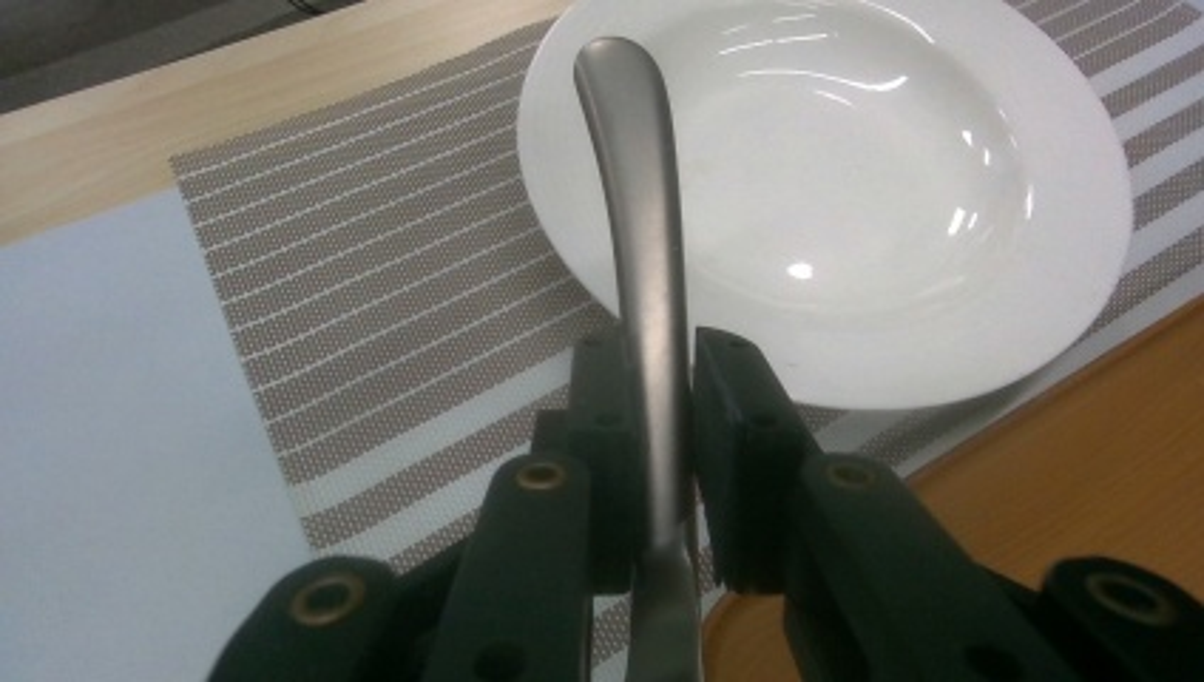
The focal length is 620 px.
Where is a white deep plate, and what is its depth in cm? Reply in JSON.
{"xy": [853, 183], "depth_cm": 23.9}
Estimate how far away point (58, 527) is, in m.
0.183
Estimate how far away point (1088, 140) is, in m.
0.216
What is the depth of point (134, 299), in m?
0.216
